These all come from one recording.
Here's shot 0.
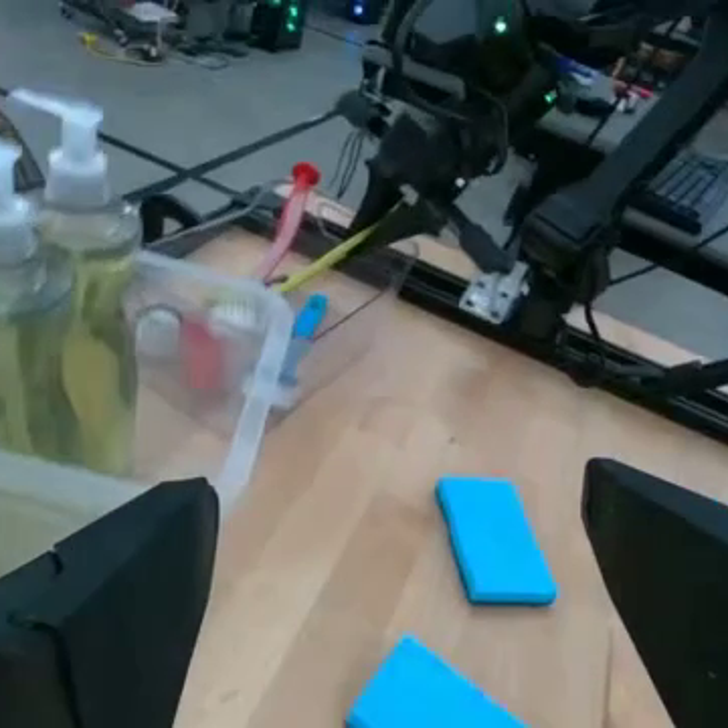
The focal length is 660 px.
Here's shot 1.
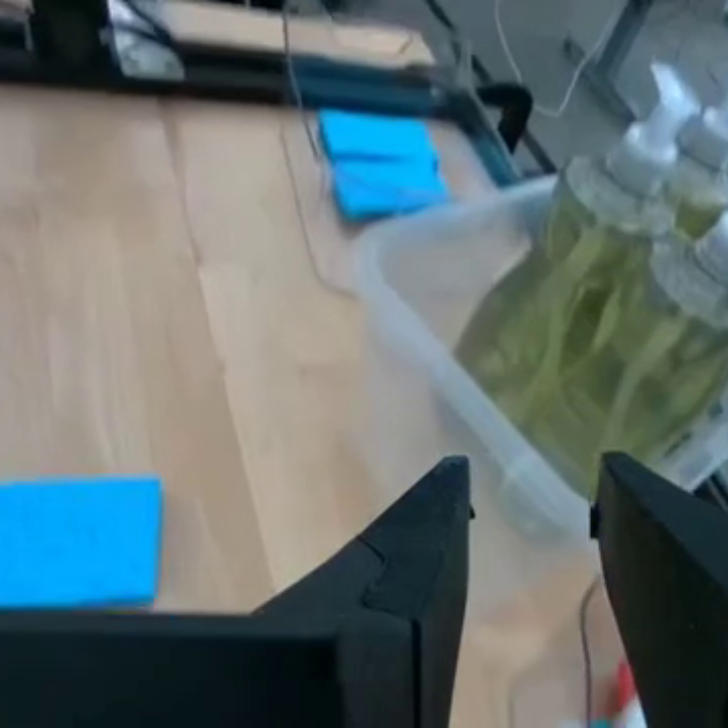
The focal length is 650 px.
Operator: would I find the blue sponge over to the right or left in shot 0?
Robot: right
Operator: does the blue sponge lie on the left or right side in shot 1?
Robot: left
